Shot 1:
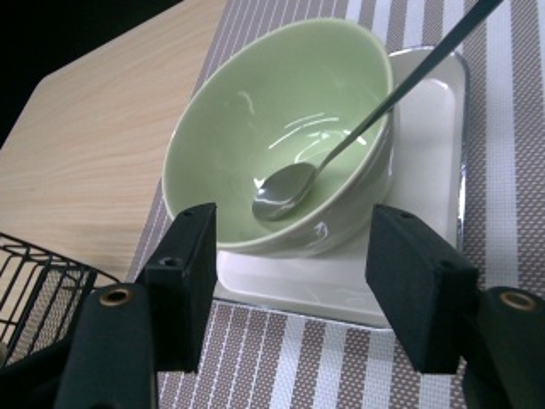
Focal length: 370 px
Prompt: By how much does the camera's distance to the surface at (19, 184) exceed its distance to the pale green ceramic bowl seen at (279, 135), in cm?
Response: 28.4 centimetres.

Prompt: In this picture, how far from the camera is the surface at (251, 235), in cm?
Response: 19.9 centimetres.

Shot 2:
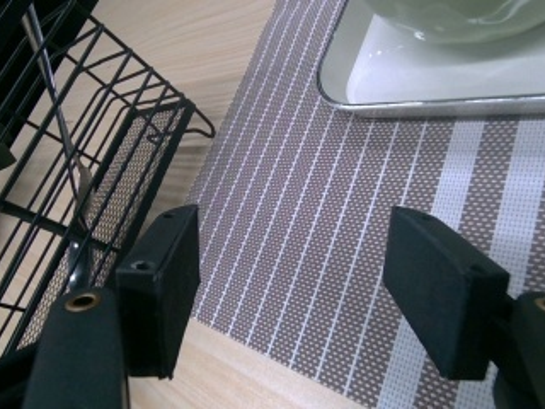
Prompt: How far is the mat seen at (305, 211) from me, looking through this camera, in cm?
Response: 18.2 centimetres.

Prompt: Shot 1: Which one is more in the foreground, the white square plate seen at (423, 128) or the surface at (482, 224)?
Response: The surface at (482, 224).

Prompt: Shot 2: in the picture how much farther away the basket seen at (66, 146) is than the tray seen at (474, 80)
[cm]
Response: 4.0 centimetres.

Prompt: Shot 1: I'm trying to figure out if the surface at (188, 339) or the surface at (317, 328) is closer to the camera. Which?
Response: The surface at (188, 339).

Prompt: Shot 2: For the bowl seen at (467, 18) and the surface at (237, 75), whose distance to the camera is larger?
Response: The surface at (237, 75).

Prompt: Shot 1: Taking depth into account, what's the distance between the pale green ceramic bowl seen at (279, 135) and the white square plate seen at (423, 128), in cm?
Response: 7.9 centimetres.

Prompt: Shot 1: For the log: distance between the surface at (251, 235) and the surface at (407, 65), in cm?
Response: 12.9 centimetres.

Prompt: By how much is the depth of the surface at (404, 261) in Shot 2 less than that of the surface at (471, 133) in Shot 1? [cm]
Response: 9.5 centimetres.

